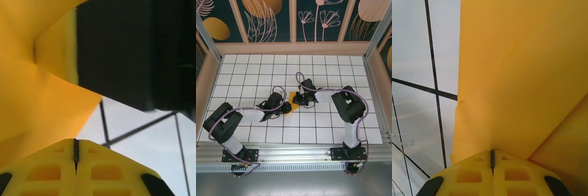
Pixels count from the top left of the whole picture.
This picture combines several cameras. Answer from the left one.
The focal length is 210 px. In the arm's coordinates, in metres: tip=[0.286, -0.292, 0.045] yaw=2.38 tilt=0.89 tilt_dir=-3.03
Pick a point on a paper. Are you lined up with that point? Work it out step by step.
Paper: pixel (27, 89)
Going straight down, the gripper lands at: (39, 141)
Gap right in the image ≈ -0.008 m
Gap up in the image ≈ 0.029 m
Image right, in the arm's axes = (cos(yaw), sin(yaw)) = (cos(2.38), sin(2.38)) = (-0.724, 0.690)
Image up, in the arm's axes = (-sin(yaw), cos(yaw)) = (-0.690, -0.724)
Move = gap right × image right + gap up × image up = -0.008 × (-0.724, 0.690) + 0.029 × (-0.690, -0.724) = (-0.014, -0.027) m
Target = tip + move = (0.286, -0.292) + (-0.014, -0.027) = (0.272, -0.319) m
Distance to move = √((-0.014)² + (-0.027)²) = 0.030 m
Lined up (within 0.02 m)? 0.030 ≥ 0.02, so no
